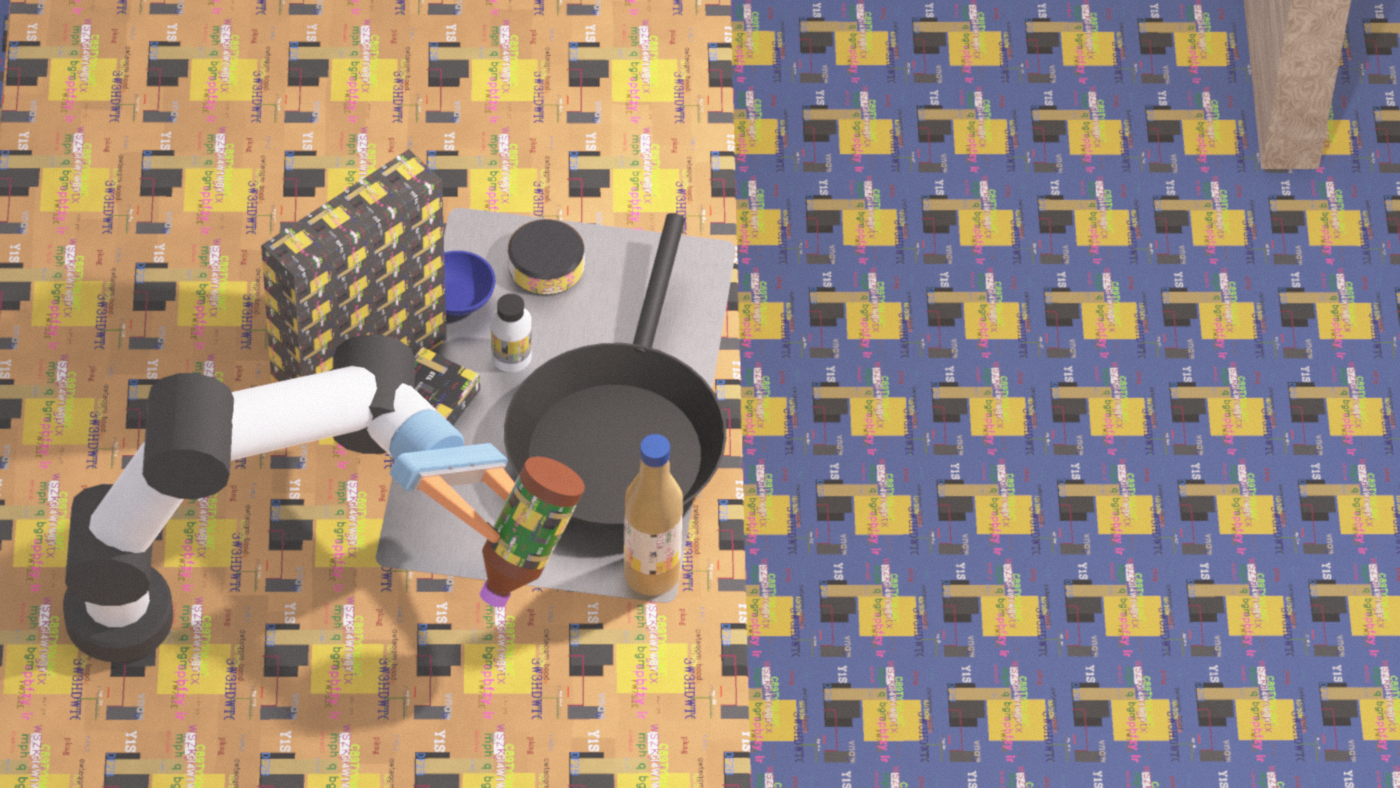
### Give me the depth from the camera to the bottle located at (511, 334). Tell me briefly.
Maybe 556 centimetres.

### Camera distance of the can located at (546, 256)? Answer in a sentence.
I'd estimate 567 centimetres.

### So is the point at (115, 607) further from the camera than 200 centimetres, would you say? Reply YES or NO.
YES.

